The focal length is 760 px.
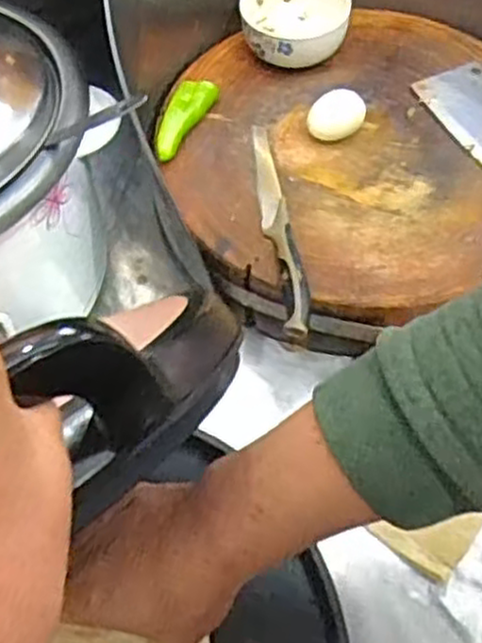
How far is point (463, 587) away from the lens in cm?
57.5

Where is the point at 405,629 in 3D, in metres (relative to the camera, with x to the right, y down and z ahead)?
(0.110, 0.204, 0.565)

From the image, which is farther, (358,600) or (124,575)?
(358,600)

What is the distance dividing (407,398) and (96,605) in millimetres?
206

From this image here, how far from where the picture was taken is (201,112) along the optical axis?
684 mm

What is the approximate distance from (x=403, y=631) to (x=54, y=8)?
28.01 inches

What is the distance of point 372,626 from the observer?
563 millimetres

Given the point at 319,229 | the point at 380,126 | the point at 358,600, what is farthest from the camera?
the point at 380,126

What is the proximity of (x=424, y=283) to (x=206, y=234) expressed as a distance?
0.178 m

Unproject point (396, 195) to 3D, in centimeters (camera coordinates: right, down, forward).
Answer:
(13.3, -11.0, 64.9)

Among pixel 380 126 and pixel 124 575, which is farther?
pixel 380 126

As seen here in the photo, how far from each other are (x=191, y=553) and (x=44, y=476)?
9.21 inches

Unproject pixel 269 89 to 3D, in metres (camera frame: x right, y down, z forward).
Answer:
(0.028, -0.226, 0.712)

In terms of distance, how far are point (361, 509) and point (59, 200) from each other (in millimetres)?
290

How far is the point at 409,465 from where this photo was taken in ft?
1.233

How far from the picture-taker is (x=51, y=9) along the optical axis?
83.2 centimetres

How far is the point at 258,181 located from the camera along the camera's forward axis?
2.161 ft

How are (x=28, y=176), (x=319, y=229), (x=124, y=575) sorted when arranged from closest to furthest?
1. (x=124, y=575)
2. (x=28, y=176)
3. (x=319, y=229)

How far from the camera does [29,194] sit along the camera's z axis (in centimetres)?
48.3

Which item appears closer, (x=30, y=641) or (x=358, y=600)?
(x=30, y=641)

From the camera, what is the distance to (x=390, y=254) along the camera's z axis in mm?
613

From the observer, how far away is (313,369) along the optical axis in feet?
2.169

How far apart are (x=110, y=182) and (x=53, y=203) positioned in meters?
0.257
